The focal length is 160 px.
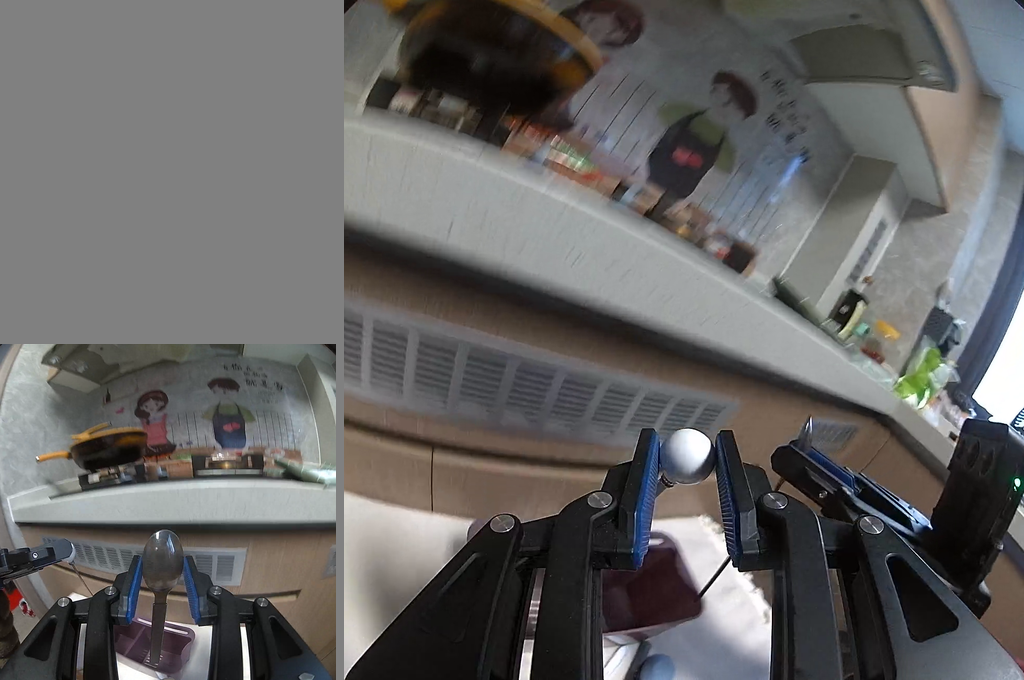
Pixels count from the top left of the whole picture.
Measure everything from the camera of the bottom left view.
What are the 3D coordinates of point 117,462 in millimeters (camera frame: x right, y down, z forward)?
(-169, -168, 500)

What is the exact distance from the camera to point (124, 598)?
7.2 centimetres

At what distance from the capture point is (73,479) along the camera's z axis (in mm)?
759

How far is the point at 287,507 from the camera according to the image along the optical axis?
0.564 ft

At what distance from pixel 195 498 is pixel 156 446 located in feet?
2.16

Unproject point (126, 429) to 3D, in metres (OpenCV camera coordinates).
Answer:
(-0.123, -0.254, 0.432)

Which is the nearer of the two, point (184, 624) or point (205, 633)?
point (205, 633)

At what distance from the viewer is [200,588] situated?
83 millimetres

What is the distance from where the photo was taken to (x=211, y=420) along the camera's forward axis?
658 millimetres

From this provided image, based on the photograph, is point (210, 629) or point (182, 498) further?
point (210, 629)

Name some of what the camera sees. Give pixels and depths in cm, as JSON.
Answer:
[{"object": "yellow handle", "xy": [55, 456], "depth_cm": 51.0}, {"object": "pale worktop", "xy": [203, 648], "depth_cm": 24.2}, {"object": "purple utensil caddy", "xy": [184, 633], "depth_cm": 20.6}, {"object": "metal spoon", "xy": [163, 564], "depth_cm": 11.2}]

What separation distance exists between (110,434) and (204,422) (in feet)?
1.56

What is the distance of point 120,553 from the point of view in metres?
0.31

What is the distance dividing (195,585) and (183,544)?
0.573 ft

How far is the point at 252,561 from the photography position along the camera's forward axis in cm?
23.3

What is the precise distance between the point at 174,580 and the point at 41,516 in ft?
1.32

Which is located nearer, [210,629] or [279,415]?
[210,629]

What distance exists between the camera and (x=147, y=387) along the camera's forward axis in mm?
675
